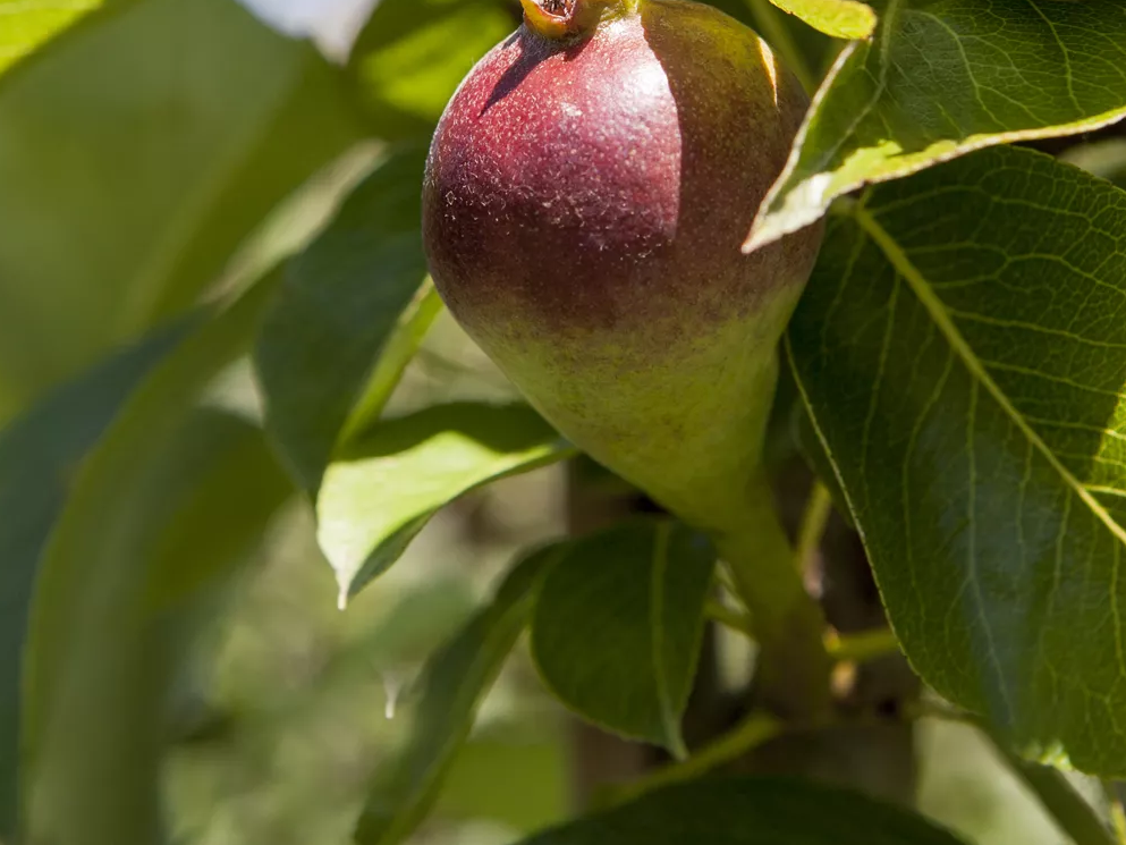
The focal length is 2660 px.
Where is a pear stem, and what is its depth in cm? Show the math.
Position in the image: (779, 613)
Endpoints: (750, 489), (812, 720)
Span in pixels = √((812 − 750)² + (720 − 489)²) = 239 px
Physical span ≈ 2.5 cm
Depth = focal length × physical span / span in pixels = 2660 × 2.5 / 239 = 27.8 cm
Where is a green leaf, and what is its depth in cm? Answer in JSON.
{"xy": [1053, 472], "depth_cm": 22.5}
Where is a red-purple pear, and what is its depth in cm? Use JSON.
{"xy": [626, 226], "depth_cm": 20.7}
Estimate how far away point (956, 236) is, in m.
0.233
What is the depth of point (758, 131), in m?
0.213
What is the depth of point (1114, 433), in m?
0.221
